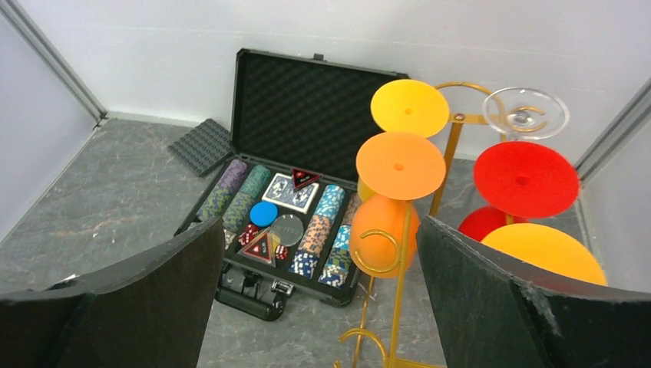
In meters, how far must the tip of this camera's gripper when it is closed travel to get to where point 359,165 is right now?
0.148

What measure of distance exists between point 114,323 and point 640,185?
73.7cm

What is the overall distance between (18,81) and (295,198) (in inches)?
26.96

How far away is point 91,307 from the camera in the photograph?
0.064m

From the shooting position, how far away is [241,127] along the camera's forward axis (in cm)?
68.8

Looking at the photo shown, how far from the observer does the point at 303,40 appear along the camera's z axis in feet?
2.004

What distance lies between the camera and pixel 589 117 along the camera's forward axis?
0.598m

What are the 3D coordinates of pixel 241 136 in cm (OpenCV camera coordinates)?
(-17.2, -10.3, 69.3)

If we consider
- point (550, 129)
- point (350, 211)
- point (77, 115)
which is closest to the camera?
point (550, 129)

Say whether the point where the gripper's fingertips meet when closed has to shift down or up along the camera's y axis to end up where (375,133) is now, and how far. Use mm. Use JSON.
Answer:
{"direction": "up", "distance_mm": 112}

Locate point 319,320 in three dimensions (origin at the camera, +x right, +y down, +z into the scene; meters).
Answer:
(-0.007, 0.220, 0.539)

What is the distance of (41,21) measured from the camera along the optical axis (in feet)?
2.345

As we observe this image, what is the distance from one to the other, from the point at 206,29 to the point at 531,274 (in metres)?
0.703

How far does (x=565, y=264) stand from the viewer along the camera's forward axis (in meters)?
0.218

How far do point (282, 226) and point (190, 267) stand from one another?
0.472 m

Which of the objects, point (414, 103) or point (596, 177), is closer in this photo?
point (414, 103)

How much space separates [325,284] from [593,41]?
1.810 feet

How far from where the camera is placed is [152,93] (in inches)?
32.24

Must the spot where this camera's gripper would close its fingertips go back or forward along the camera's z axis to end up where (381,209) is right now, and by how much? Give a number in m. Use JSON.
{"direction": "forward", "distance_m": 0.186}

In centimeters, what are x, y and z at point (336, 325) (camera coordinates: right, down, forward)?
(2.1, 22.6, 53.3)

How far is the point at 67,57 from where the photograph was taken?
30.97 inches

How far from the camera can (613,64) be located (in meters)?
0.517

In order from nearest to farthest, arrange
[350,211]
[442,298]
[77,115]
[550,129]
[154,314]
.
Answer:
[154,314], [442,298], [550,129], [350,211], [77,115]

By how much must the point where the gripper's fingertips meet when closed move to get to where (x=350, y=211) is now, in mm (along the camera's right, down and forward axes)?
(48, 29, 433)

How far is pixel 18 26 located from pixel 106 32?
7.50 inches

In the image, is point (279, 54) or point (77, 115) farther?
point (77, 115)

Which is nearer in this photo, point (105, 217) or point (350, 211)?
point (350, 211)
